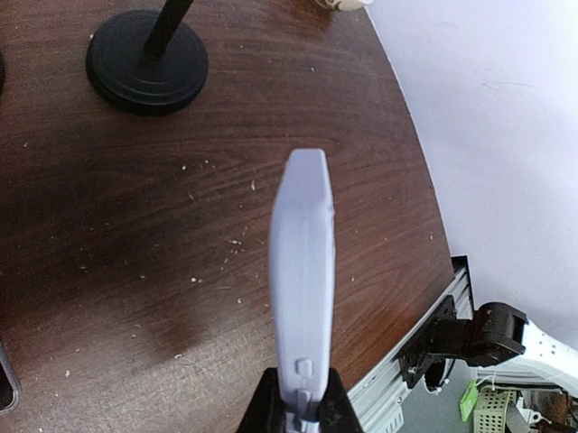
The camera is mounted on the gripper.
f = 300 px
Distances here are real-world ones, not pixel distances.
**What's the length of the vector from the spot at pixel (x=159, y=94) to the spot at pixel (x=549, y=280)?**
~0.681 metres

**Depth reading at the spot at pixel (x=150, y=52)?**
~0.200 metres

**So how far away from us is the spot at pixel (x=189, y=359) in this picture?**
~0.210 metres

**Let me check the distance from the spot at pixel (x=189, y=359) to the spot at pixel (x=150, y=52).**
~0.247 metres

**Seen from the camera, which is farther off, the spot at pixel (x=556, y=179) or the spot at pixel (x=159, y=94)?**
the spot at pixel (x=556, y=179)

